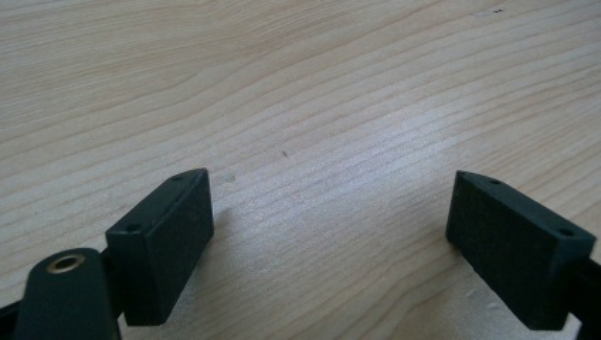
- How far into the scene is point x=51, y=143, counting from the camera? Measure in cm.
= 11.8
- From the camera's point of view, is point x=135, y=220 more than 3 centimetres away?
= yes
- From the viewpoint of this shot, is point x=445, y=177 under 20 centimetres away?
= yes
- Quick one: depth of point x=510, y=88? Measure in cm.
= 13.3
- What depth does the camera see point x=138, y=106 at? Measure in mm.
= 127
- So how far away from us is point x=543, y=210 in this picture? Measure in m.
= 0.063
